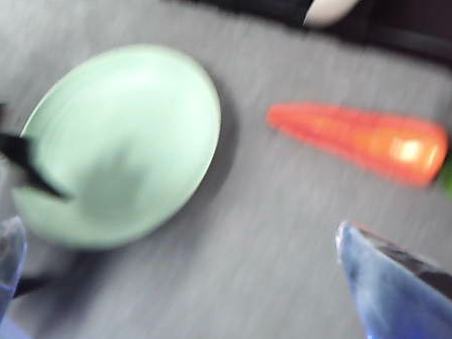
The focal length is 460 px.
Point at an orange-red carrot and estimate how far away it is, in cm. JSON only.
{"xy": [401, 148], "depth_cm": 32.4}
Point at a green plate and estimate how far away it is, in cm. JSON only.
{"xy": [123, 132], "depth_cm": 44.4}
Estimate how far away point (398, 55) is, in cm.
40.0
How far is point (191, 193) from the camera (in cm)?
37.8
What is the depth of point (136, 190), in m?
0.409
